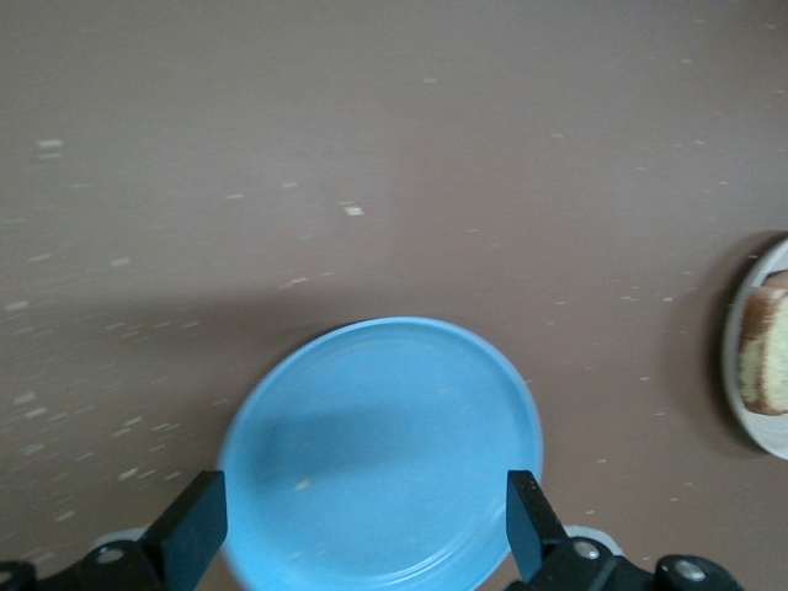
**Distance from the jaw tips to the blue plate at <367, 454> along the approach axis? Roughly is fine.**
around 13 cm

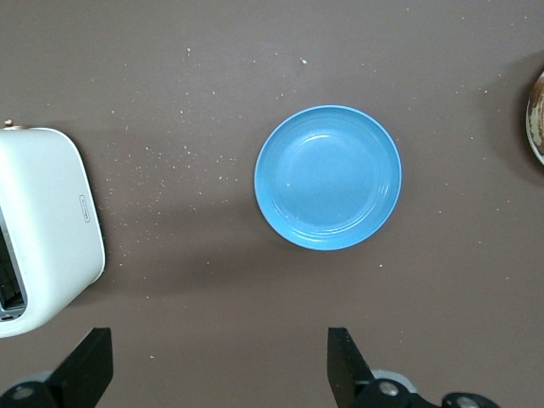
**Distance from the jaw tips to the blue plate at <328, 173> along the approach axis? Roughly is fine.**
around 35 cm

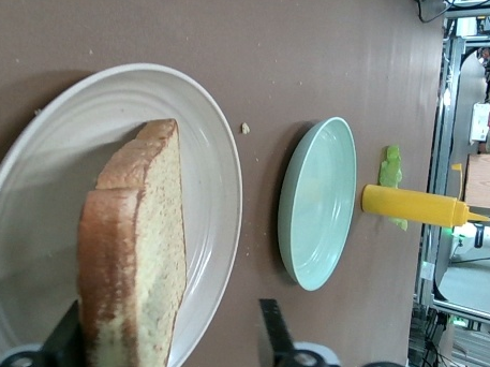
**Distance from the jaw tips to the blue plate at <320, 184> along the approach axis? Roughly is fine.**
around 35 cm

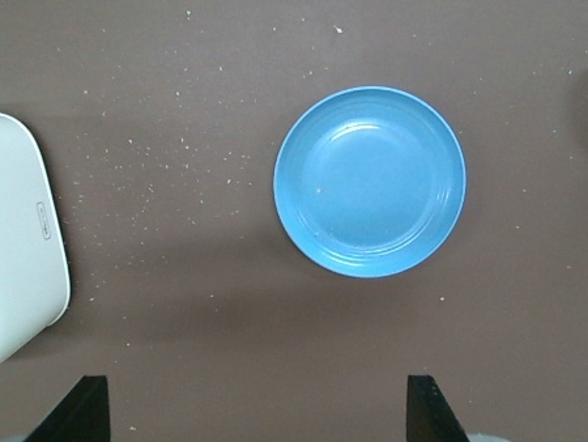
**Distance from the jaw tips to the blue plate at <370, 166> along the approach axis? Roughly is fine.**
around 38 cm

